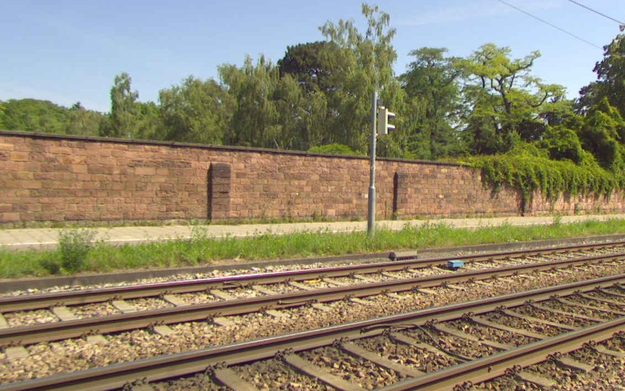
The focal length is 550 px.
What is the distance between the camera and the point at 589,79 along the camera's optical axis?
243 feet

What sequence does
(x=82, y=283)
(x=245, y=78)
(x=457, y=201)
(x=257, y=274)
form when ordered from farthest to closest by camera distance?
(x=245, y=78)
(x=457, y=201)
(x=257, y=274)
(x=82, y=283)

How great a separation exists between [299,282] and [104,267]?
2.83 metres

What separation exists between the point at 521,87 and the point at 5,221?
40327mm

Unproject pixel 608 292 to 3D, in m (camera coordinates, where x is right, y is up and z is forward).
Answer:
(4.49, -1.42, 7.98)

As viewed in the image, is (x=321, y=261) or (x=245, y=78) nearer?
(x=321, y=261)

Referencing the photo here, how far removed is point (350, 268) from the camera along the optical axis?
9.34 m

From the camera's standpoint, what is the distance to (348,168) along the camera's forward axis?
17.9m

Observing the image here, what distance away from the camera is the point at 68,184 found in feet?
43.1

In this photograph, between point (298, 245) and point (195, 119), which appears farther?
point (195, 119)

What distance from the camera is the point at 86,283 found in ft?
25.2

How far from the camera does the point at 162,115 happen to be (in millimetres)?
68219

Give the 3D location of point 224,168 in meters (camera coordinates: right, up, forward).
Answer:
(-2.36, 0.71, 15.20)

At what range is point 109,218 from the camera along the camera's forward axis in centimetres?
1364

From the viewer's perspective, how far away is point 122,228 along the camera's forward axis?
1342 centimetres

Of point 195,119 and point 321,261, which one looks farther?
point 195,119

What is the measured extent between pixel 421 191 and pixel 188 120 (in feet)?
150

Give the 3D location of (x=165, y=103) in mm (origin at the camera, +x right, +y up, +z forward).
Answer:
(-17440, 10620, 67401)

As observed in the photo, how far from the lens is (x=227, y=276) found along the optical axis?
866 cm

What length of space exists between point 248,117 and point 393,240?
131 feet

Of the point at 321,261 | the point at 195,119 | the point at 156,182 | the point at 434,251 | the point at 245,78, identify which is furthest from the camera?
the point at 195,119

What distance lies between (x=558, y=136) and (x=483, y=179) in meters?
8.64

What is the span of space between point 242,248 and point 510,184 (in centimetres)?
1654
